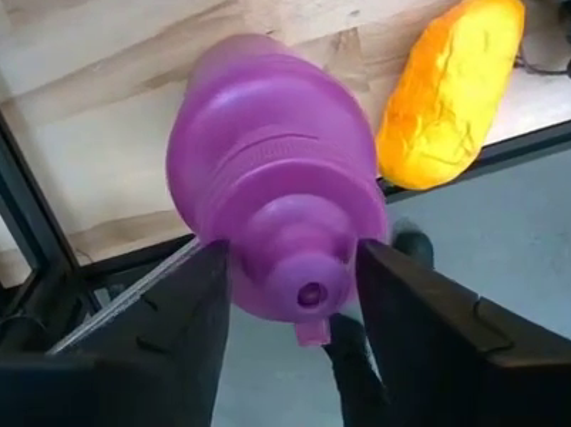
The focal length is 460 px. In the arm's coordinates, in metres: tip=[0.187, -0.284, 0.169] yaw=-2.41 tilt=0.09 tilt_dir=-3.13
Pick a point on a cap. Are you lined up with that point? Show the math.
Cap: at (286, 264)
Where the gripper would land: (297, 255)
Error right in the picture ≈ -0.003 m
Error up in the picture ≈ 0.004 m
Picture right, in the arm's axes = (cos(yaw), sin(yaw)) = (cos(-2.41), sin(-2.41)) = (-0.744, -0.668)
Picture up, in the arm's axes = (-sin(yaw), cos(yaw)) = (0.668, -0.744)
Move = error right × picture right + error up × picture up = -0.003 × (-0.744, -0.668) + 0.004 × (0.668, -0.744) = (0.005, -0.001) m
Target = tip + move = (0.187, -0.284) + (0.005, -0.001) = (0.192, -0.285) m
Length of the move = √(0.005² + (-0.001)²) = 0.005 m
Lined up (within 0.02 m)? 0.005 < 0.02, so yes
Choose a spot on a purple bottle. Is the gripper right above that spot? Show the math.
Purple bottle: at (272, 178)
Where the gripper would land: (297, 255)
Error right in the picture ≈ -0.005 m
Error up in the picture ≈ 0.018 m
Picture right, in the arm's axes = (cos(yaw), sin(yaw)) = (cos(-2.41), sin(-2.41)) = (-0.744, -0.668)
Picture up, in the arm's axes = (-sin(yaw), cos(yaw)) = (0.668, -0.744)
Move = error right × picture right + error up × picture up = -0.005 × (-0.744, -0.668) + 0.018 × (0.668, -0.744) = (0.016, -0.010) m
Target = tip + move = (0.187, -0.284) + (0.016, -0.010) = (0.203, -0.294) m
Length of the move = √(0.016² + (-0.010)²) = 0.019 m
Lined up (within 0.02 m)? 0.019 < 0.02, so yes
